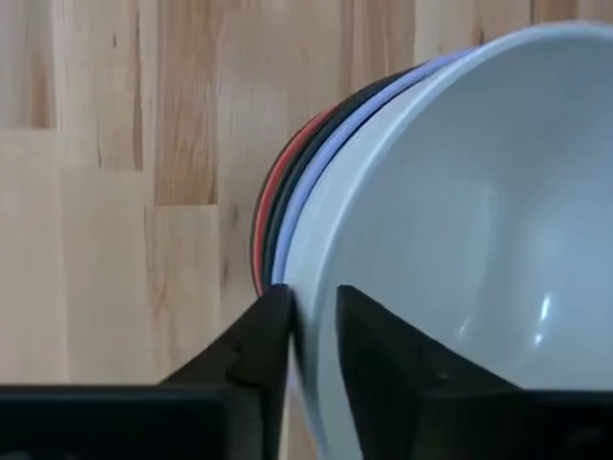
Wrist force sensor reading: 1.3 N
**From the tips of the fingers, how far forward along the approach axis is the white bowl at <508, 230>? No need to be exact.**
The white bowl at <508, 230> is 6 centimeters ahead.

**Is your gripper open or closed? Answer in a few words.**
Slightly open, around a rim

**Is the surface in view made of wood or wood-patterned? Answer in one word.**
Yes

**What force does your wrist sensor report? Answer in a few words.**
1.3 N

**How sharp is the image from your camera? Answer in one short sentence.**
The image is somewhat soft and blurry.

